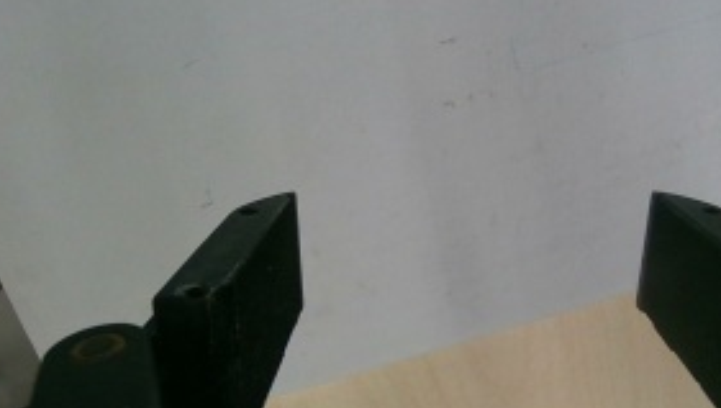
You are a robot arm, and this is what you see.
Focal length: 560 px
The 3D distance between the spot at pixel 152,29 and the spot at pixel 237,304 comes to 196mm.
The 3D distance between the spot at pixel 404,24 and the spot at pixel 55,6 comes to 141mm.
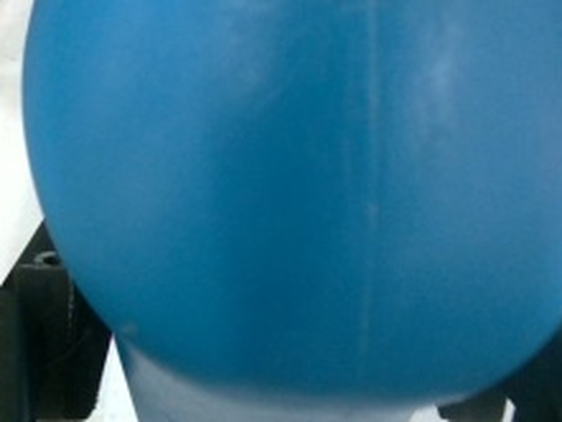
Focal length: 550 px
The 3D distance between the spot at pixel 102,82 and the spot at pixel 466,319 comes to 43mm.
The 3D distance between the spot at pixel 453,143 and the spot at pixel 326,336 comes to 23mm.
